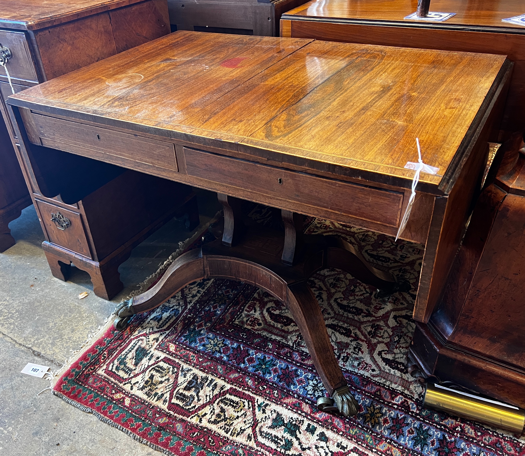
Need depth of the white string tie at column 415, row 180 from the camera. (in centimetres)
Its depth is about 108.8 centimetres.
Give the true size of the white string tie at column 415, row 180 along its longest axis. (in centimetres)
That's around 16.4 centimetres.
